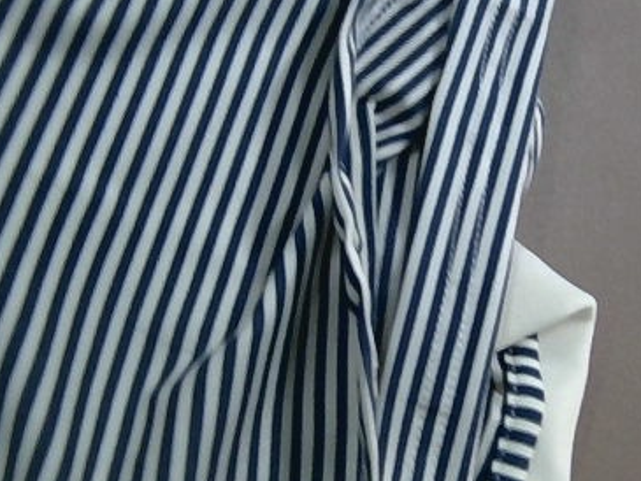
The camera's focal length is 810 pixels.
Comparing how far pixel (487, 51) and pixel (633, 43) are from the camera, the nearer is pixel (487, 51).
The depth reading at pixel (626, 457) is 24.5 centimetres.
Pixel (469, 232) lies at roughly 22.7 centimetres from the camera.
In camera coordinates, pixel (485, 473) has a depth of 21.8 centimetres.
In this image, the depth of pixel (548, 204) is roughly 26.1 centimetres.
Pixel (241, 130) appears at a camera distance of 22.7 centimetres.
